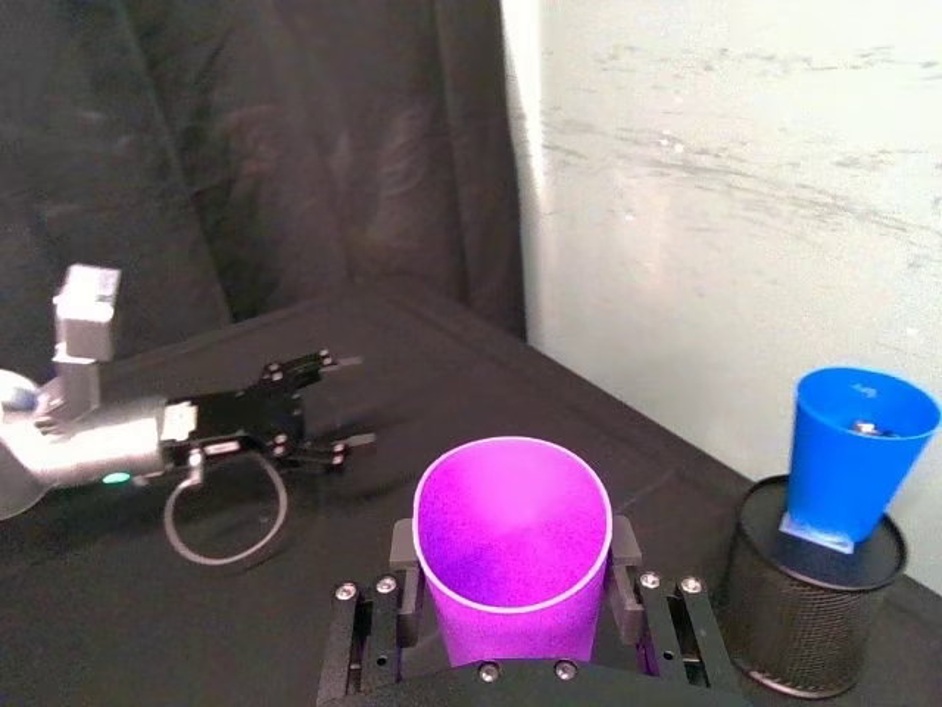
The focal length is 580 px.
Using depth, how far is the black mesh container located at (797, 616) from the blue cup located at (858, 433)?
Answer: roughly 0.110 metres
